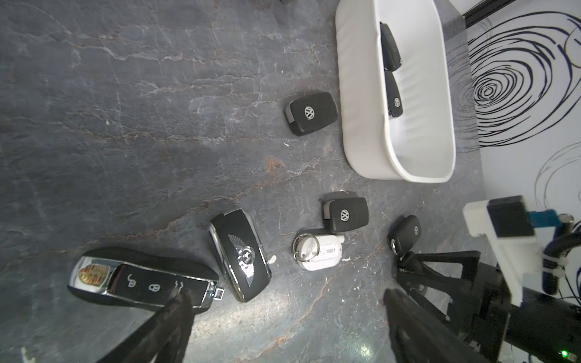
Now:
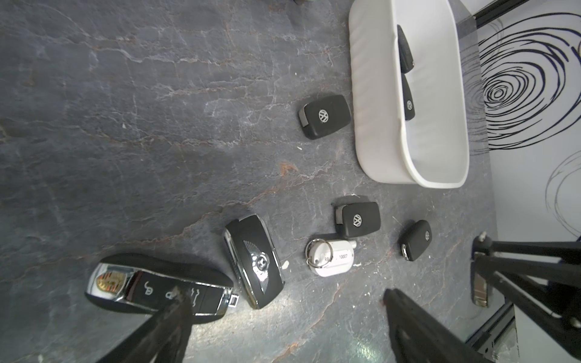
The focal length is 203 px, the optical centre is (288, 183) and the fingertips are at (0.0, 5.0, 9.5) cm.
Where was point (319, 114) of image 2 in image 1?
[305, 111]
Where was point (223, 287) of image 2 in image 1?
[208, 280]
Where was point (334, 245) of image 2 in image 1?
[321, 239]
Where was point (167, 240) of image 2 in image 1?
[152, 234]
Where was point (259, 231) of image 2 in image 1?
[244, 226]
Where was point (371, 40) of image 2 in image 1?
[356, 38]
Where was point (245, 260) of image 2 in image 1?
[230, 254]
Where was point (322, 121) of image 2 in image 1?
[308, 117]
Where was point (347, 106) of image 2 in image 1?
[334, 103]
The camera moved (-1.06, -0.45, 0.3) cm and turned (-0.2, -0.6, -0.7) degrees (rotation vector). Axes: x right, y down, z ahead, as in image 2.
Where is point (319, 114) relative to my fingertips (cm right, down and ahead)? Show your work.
Match in image 1: (305, 111)
Lens distortion: small
Without the rotation = (305, 111) rotated by (0.2, 0.6, 0.7) degrees = (308, 110)
Parallax in x = 308 - 319 = -11 px
Pixels from centre = 308 - 288 = 20 px
Depth = (focal length · move right - pixels from centre · move ahead) / parallax = (203 · (-1.06) - 20 · 0.3) / (-11) = (-215.18 - 6) / (-11) = -221.18 / (-11) = 20.1 cm
Right of the camera ≈ 3.1 cm
Down from the camera ≈ -6.4 cm
Offset = (right, down, depth) - fingertips = (3.1, -6.4, 20.1) - (0.0, 5.0, 9.5) = (3.1, -11.4, 10.6) cm
Would closing now pinch that exact spot? no
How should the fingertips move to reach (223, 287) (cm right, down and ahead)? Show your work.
Match in image 1: (208, 280)
Lens distortion: small
Without the rotation = (208, 280) rotated by (0.2, 0.6, 0.7) degrees = (209, 278)
Parallax in x = 209 - 223 = -14 px
Pixels from centre = 209 - 288 = -79 px
Depth = (focal length · move right - pixels from centre · move ahead) / parallax = (203 · (-1.06) - (-79) · 0.3) / (-14) = (-215.18 - (-23.7)) / (-14) = -191.48 / (-14) = 13.7 cm
Right of the camera ≈ -4.3 cm
Down from the camera ≈ 6.5 cm
Offset = (right, down, depth) - fingertips = (-4.3, 6.5, 13.7) - (0.0, 5.0, 9.5) = (-4.3, 1.5, 4.2) cm
Would closing now pinch that exact spot? no
